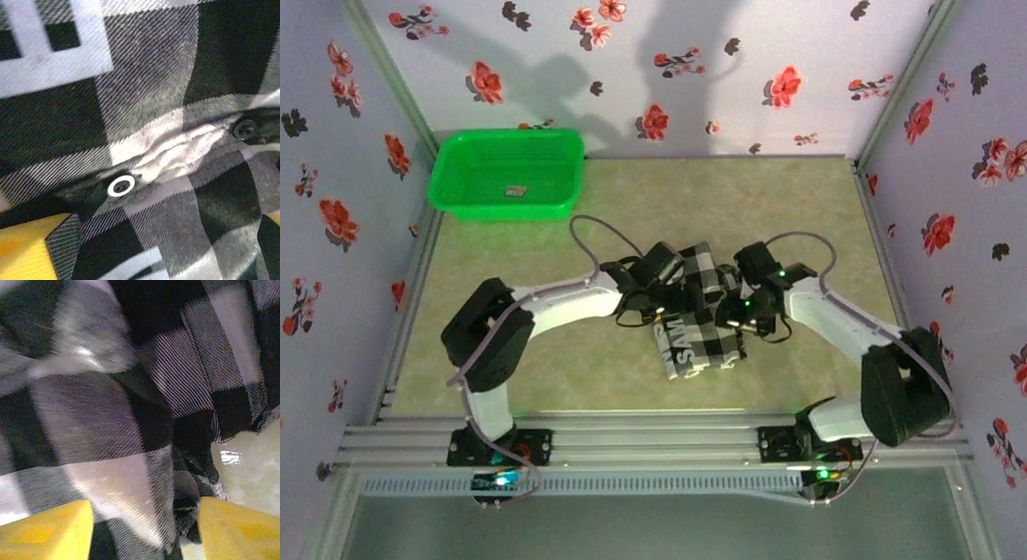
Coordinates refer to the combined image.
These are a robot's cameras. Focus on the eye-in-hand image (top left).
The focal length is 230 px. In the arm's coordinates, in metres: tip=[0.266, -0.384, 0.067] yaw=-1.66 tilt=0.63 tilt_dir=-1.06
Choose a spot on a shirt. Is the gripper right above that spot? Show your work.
Shirt: pixel (156, 116)
Spot straight below the gripper: (150, 196)
Error right in the image ≈ -0.001 m
Error up in the image ≈ 0.039 m
Image right, in the arm's axes = (cos(yaw), sin(yaw)) = (cos(-1.66), sin(-1.66)) = (-0.089, -0.996)
Image up, in the arm's axes = (-sin(yaw), cos(yaw)) = (0.996, -0.089)
Move = error right × image right + error up × image up = -0.001 × (-0.089, -0.996) + 0.039 × (0.996, -0.089) = (0.039, -0.002) m
New position = tip + move = (0.266, -0.384) + (0.039, -0.002) = (0.305, -0.386) m
Distance to move = √(0.039² + (-0.002)²) = 0.039 m
Lined up (within 0.02 m)? 0.039 ≥ 0.02, so no
